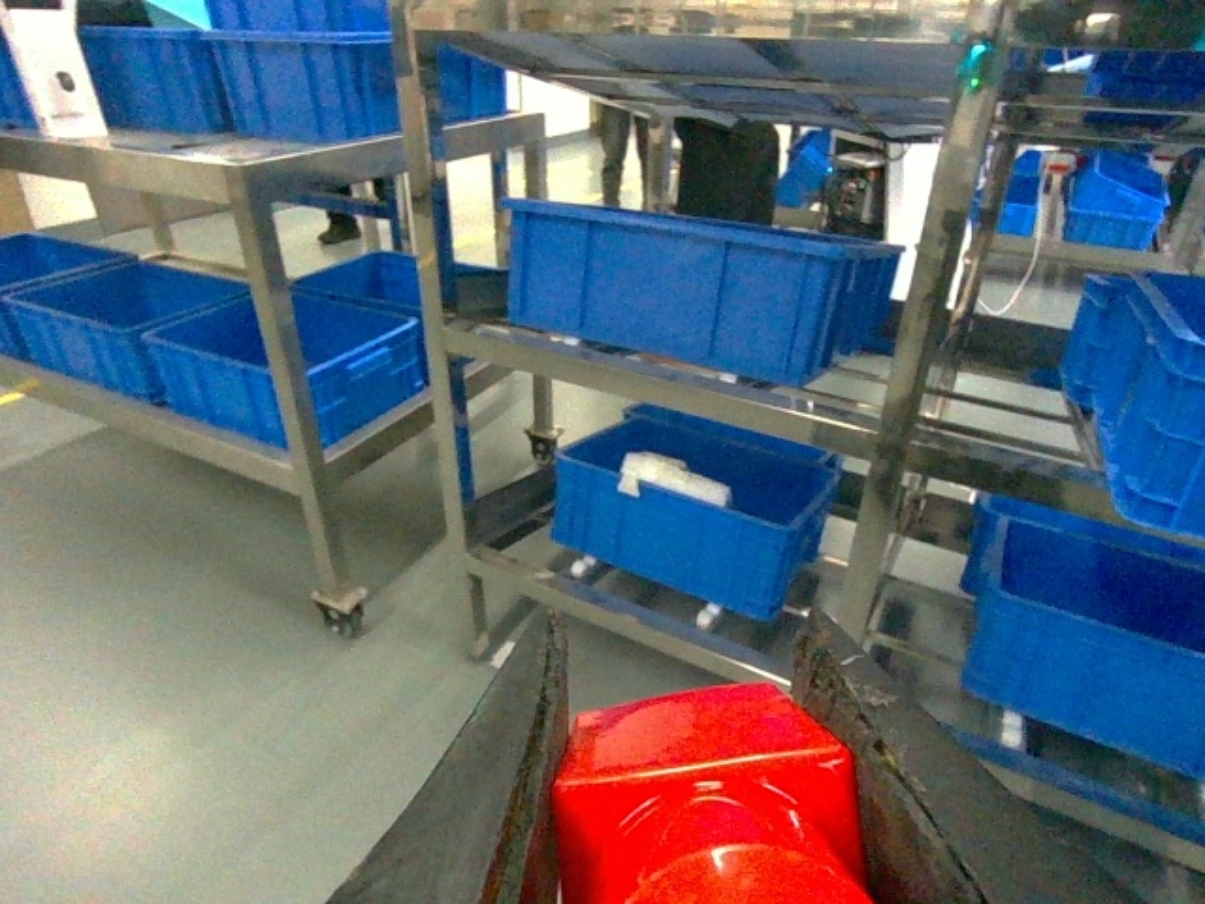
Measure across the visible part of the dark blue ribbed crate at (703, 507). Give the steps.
True size ≈ 45.7 cm
Endpoints: (557, 460), (817, 544)
Size in pixels = sqrt((817 - 557)^2 + (544 - 460)^2) = 273 px
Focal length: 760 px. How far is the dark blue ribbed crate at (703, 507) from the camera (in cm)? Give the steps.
Depth = focal length * true size / size in pixels = 760 * 45.7 / 273 = 127.2 cm
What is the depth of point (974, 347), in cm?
142.5
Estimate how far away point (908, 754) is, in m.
0.071
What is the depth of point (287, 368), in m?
1.215
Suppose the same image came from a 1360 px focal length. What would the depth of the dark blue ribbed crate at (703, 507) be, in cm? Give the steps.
Depth = focal length * true size / size in pixels = 1360 * 45.7 / 273 = 227.7 cm
